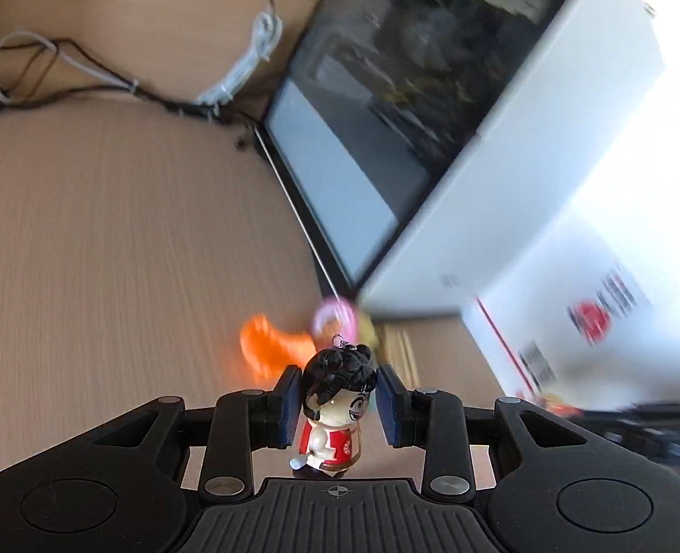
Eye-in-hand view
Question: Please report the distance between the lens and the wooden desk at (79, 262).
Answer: roughly 27.3 centimetres

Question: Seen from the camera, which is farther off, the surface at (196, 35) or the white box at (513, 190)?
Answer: the surface at (196, 35)

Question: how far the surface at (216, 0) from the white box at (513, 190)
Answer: roughly 47.7 centimetres

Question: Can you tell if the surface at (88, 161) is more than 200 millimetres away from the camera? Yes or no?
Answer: yes

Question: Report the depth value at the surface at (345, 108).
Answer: roughly 35.2 centimetres

